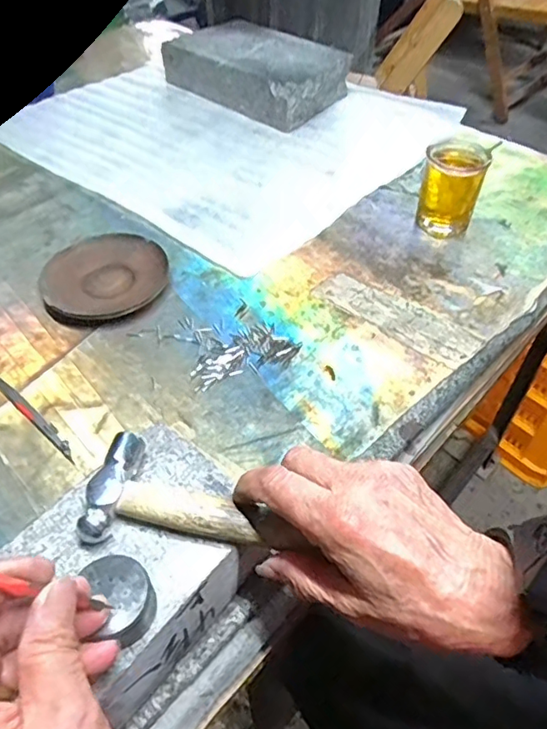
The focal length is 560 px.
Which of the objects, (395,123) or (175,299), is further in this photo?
(395,123)

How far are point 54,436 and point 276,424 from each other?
0.16 metres

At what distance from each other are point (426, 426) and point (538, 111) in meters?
2.04

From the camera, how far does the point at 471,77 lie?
205.9 cm

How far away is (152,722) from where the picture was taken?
288 millimetres

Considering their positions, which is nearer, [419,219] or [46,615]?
[46,615]

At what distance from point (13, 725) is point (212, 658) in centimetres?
14.7

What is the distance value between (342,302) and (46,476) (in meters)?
0.29

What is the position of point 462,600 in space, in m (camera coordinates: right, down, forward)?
(0.077, 0.096, 0.226)

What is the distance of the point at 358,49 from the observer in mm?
1717

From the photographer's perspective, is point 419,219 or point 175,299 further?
point 419,219

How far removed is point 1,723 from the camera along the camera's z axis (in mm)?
175

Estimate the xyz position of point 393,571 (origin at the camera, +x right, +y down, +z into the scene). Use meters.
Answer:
(0.050, 0.086, 0.230)

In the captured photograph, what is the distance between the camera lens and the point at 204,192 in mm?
631

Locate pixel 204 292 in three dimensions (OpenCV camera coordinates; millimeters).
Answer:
(-65, -68, 521)

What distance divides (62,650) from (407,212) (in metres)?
0.53

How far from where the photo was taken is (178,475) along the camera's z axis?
32.2cm

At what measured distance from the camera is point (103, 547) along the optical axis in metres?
0.29

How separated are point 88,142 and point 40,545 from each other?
1.849 feet

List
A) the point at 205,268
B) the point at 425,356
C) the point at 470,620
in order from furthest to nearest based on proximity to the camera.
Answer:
the point at 205,268
the point at 425,356
the point at 470,620

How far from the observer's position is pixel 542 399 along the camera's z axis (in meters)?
0.90

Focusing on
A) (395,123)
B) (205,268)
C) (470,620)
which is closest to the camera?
(470,620)

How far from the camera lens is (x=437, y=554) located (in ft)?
0.77
